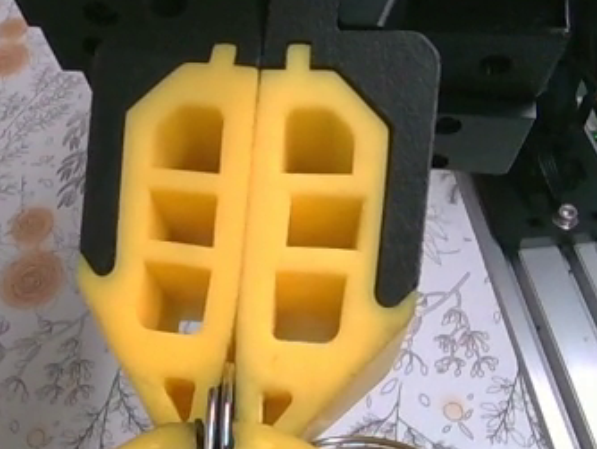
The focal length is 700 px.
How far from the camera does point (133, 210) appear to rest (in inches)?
4.09

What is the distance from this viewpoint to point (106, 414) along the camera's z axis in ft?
1.117

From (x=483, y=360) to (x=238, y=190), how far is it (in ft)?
0.935

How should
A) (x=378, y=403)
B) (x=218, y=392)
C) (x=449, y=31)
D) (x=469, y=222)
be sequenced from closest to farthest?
(x=218, y=392), (x=449, y=31), (x=378, y=403), (x=469, y=222)

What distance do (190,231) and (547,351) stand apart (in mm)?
300

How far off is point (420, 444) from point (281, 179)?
0.856ft

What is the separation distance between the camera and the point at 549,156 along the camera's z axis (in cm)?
41.8

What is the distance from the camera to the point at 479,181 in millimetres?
427

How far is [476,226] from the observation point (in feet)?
1.354

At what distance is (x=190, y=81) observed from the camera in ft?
0.347

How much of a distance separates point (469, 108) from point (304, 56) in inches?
2.03

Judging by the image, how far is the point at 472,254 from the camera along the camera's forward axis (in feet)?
1.310

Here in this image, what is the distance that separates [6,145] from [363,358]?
422mm

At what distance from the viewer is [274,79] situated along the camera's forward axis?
10.5 centimetres

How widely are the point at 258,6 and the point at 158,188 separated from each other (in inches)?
1.35

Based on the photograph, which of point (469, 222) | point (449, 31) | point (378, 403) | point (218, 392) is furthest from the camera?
point (469, 222)

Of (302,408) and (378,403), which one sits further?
(378,403)

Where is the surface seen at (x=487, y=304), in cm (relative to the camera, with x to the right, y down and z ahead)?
(9.6, 4.2, 38.0)

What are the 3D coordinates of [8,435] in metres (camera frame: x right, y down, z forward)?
(-0.144, 0.105, 0.332)

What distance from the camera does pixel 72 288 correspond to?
38.6 centimetres

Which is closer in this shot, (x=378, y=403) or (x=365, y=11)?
(x=365, y=11)

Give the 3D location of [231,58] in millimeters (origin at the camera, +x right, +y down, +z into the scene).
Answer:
(-10, -26, 107)

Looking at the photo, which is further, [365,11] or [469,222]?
[469,222]
